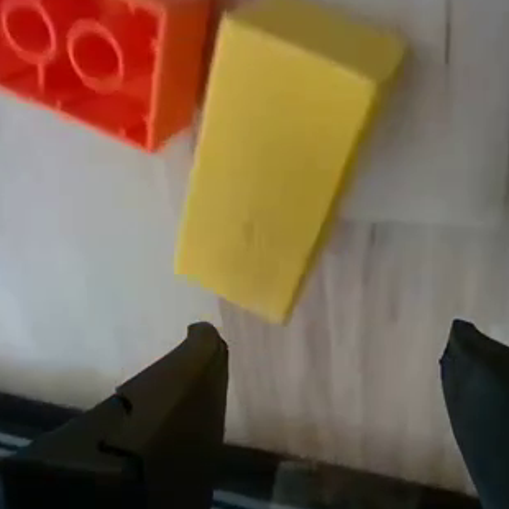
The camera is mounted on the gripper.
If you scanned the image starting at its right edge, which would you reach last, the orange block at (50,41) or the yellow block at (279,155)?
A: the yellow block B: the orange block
B
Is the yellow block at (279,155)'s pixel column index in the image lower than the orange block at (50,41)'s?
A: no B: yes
A
